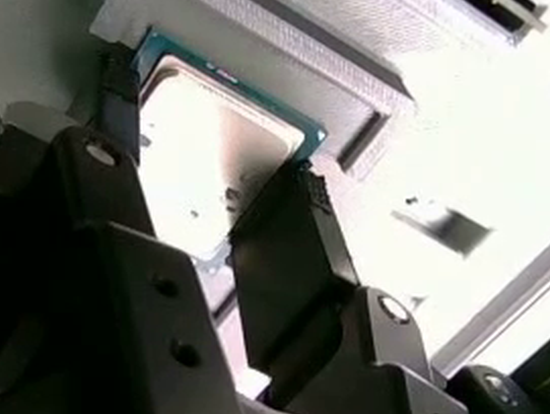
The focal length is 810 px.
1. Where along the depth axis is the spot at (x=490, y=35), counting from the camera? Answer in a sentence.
Relative to the camera, the spot at (x=490, y=35) sits at a depth of 0.134 m.
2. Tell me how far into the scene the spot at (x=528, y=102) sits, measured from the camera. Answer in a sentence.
Along the camera's viewing axis, the spot at (x=528, y=102) is 0.177 m out.
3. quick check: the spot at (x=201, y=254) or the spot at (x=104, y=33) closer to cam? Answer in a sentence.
Looking at the spot at (x=201, y=254) and the spot at (x=104, y=33), what sits nearer the lens is the spot at (x=104, y=33).
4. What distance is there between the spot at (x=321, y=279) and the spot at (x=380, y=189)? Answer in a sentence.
The 3D distance between the spot at (x=321, y=279) and the spot at (x=380, y=189) comes to 0.052 m.
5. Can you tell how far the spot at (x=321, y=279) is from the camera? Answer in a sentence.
The depth of the spot at (x=321, y=279) is 0.136 m.
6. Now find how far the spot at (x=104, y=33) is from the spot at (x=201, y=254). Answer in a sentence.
The distance from the spot at (x=201, y=254) to the spot at (x=104, y=33) is 0.051 m.
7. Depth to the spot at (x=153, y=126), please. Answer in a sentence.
Relative to the camera, the spot at (x=153, y=126) sits at a depth of 0.147 m.
